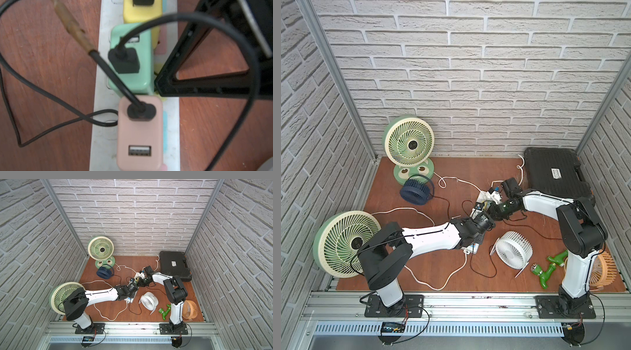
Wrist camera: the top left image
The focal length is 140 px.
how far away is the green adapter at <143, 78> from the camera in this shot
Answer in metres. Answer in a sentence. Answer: The green adapter at <143, 78> has a depth from the camera of 0.078m.
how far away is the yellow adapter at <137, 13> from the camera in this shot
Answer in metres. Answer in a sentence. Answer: The yellow adapter at <137, 13> has a depth from the camera of 0.092m.
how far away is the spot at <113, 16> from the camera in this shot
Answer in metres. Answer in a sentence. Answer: The spot at <113, 16> has a depth from the camera of 0.143m.
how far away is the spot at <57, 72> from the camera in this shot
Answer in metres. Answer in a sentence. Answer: The spot at <57, 72> has a depth from the camera of 0.161m.
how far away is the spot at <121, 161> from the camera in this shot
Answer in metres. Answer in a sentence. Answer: The spot at <121, 161> has a depth from the camera of 0.069m.
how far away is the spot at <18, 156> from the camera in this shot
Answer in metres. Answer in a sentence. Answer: The spot at <18, 156> has a depth from the camera of 0.142m.
